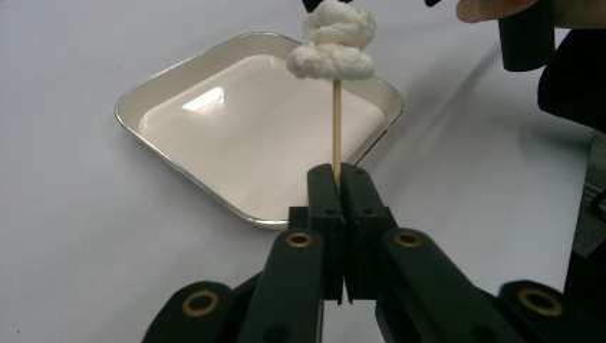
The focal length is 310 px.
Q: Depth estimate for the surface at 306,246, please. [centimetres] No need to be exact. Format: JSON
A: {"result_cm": 7}
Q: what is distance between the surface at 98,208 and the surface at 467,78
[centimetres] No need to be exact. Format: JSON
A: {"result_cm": 30}
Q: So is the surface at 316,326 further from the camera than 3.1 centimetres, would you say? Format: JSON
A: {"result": true}
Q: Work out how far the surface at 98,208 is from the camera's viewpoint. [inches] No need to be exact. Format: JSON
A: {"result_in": 7}
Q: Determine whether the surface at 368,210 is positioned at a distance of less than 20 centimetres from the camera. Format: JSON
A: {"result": true}
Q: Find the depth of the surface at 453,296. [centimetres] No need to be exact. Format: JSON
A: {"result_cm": 5}
